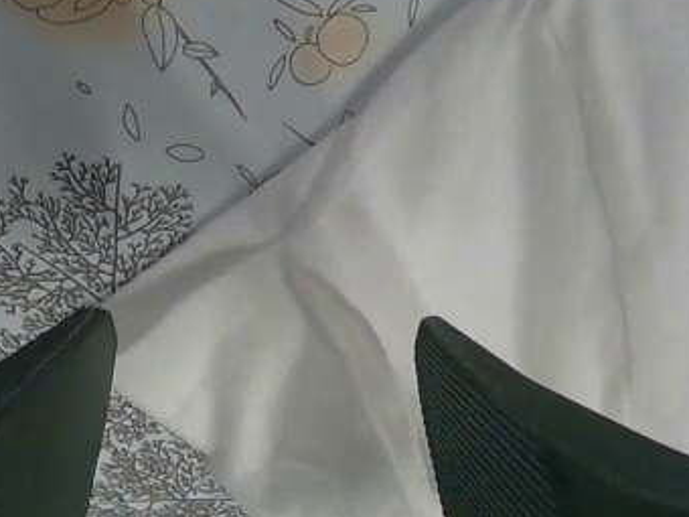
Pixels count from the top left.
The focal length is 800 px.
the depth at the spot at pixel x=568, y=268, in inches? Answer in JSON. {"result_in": 7.7}
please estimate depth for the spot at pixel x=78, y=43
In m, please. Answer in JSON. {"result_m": 0.137}
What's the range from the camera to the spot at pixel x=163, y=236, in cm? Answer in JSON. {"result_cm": 16.5}
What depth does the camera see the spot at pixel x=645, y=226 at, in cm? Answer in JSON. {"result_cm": 19.1}
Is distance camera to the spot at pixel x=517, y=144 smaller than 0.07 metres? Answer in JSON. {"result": false}
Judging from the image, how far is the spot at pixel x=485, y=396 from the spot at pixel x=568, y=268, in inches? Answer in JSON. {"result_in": 3.9}
